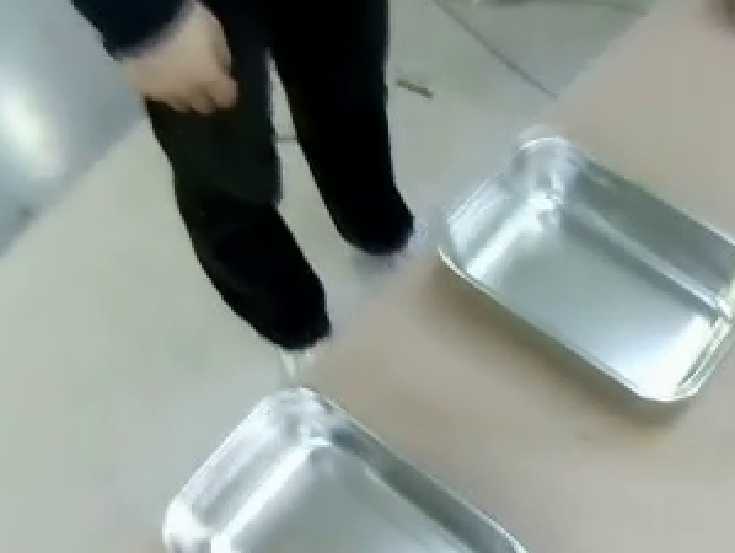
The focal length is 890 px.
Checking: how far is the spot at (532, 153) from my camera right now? About 58.1 cm
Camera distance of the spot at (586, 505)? About 50.9 cm
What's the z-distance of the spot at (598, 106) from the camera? About 66.5 cm
